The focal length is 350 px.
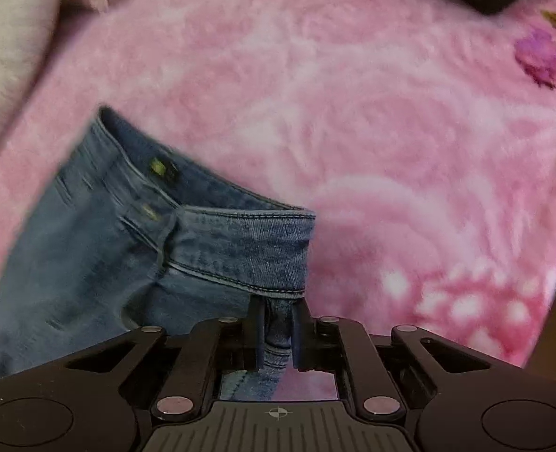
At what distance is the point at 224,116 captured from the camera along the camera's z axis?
0.299m

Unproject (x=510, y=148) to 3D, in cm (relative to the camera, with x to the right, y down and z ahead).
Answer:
(15.0, -4.9, 18.7)

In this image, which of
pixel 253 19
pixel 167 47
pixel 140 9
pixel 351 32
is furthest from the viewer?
pixel 140 9

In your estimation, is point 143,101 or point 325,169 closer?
point 325,169

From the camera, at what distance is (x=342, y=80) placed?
258 millimetres

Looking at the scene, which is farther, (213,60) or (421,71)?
(213,60)

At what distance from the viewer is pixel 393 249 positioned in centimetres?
19.7

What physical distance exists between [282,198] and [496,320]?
6.25 inches

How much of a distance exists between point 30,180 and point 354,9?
1.619ft

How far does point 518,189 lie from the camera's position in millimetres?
178

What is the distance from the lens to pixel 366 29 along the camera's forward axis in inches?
10.53

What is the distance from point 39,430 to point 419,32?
0.323 m

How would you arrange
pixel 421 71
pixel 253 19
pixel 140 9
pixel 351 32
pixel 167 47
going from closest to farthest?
pixel 421 71, pixel 351 32, pixel 253 19, pixel 167 47, pixel 140 9

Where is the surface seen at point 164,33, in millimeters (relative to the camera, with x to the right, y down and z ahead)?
(-159, -267, 418)

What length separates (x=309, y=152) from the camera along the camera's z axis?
24.7 centimetres

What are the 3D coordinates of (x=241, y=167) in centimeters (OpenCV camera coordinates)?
(-2.8, -4.5, 26.8)

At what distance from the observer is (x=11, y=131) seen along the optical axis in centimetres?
54.2

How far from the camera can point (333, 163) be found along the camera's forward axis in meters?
0.235

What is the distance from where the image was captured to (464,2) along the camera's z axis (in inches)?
9.14

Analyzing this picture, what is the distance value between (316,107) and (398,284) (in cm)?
14.8

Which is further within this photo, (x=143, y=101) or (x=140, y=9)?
(x=140, y=9)

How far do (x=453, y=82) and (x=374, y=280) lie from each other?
155 millimetres

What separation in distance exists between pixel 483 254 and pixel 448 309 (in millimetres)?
38
